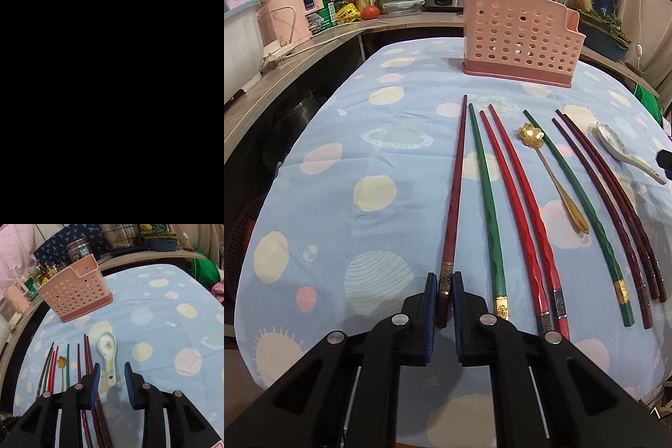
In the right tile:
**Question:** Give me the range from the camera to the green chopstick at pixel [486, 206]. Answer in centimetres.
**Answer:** ~15.1 centimetres

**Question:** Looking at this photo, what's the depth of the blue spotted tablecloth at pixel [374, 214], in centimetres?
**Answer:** ~14.9 centimetres

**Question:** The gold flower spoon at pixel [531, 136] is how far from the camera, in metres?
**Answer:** ~0.181 metres

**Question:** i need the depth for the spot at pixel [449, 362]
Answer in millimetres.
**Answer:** ~106 millimetres

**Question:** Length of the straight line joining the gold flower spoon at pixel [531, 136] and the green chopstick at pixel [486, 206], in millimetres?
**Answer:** ~94 millimetres

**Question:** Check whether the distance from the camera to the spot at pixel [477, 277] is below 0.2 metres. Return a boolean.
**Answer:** True

